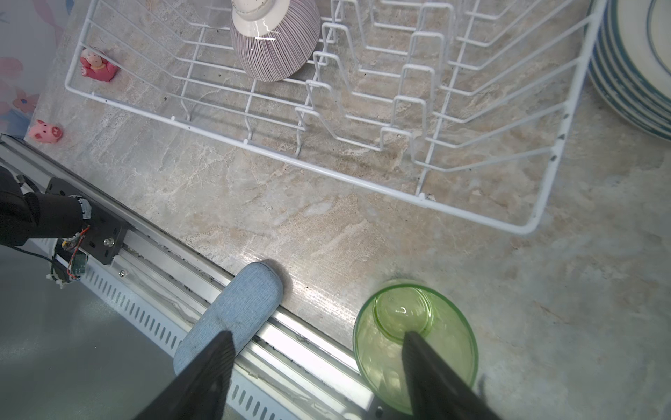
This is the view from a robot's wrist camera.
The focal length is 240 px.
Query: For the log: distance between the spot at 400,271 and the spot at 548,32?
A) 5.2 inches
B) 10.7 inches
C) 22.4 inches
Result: B)
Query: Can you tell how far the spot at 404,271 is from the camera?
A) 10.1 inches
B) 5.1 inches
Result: A)
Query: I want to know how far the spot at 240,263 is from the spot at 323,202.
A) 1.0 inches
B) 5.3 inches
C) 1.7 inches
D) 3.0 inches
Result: B)
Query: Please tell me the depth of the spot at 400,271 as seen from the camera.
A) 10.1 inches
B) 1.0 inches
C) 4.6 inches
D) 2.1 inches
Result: A)
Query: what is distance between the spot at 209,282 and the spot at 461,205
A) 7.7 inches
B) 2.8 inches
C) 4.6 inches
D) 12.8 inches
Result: D)
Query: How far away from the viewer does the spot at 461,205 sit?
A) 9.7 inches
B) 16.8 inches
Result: A)
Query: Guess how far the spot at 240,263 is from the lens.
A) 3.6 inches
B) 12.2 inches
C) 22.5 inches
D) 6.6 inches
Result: B)
